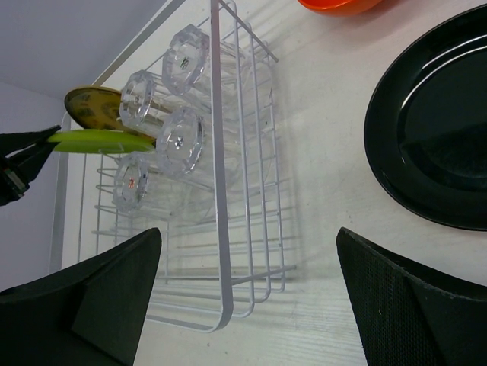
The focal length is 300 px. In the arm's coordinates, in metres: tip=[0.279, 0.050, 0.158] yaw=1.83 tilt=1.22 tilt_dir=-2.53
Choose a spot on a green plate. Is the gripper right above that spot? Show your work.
Green plate: pixel (81, 141)
Where the gripper would land: (367, 233)
Gap right in the image ≈ -0.294 m
Gap up in the image ≈ 0.119 m
Image right, in the arm's axes = (cos(yaw), sin(yaw)) = (cos(1.83), sin(1.83)) = (-0.256, 0.967)
Image up, in the arm's axes = (-sin(yaw), cos(yaw)) = (-0.967, -0.256)
Move = gap right × image right + gap up × image up = -0.294 × (-0.256, 0.967) + 0.119 × (-0.967, -0.256) = (-0.040, -0.315) m
Goal = tip + move = (0.279, 0.050) + (-0.040, -0.315) = (0.239, -0.265) m
Length of the move = √((-0.040)² + (-0.315)²) = 0.318 m
Lined up (within 0.02 m)? 0.318 ≥ 0.02, so no
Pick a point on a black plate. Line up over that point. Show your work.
Black plate: pixel (424, 133)
Where the gripper would land: (367, 233)
Gap right in the image ≈ 0.053 m
Gap up in the image ≈ 0.073 m
Image right, in the arm's axes = (cos(yaw), sin(yaw)) = (cos(1.83), sin(1.83)) = (-0.256, 0.967)
Image up, in the arm's axes = (-sin(yaw), cos(yaw)) = (-0.967, -0.256)
Move = gap right × image right + gap up × image up = 0.053 × (-0.256, 0.967) + 0.073 × (-0.967, -0.256) = (-0.084, 0.033) m
Goal = tip + move = (0.279, 0.050) + (-0.084, 0.033) = (0.195, 0.083) m
Length of the move = √((-0.084)² + 0.033²) = 0.090 m
Lined up before the move (within 0.02 m)? 0.090 ≥ 0.02, so no
